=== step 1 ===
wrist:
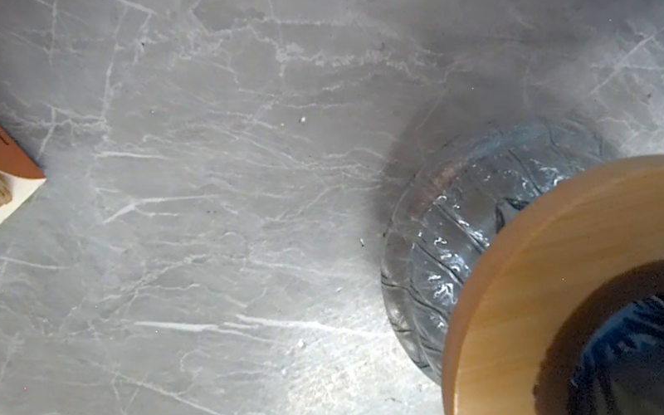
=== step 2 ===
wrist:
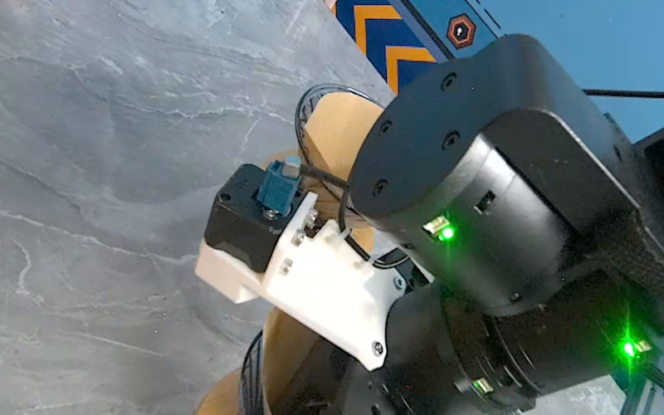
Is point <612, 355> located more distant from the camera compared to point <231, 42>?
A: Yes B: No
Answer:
B
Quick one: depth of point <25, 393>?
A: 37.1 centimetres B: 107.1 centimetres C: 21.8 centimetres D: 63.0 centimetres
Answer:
A
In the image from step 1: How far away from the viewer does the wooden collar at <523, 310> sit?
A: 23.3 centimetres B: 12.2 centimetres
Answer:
B
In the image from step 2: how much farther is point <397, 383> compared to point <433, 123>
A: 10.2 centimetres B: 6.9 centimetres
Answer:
B
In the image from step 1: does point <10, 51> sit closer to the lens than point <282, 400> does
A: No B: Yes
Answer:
B
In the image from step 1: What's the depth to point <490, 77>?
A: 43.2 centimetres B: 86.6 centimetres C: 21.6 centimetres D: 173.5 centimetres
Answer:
C
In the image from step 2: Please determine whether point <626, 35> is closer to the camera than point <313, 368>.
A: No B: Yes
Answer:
A
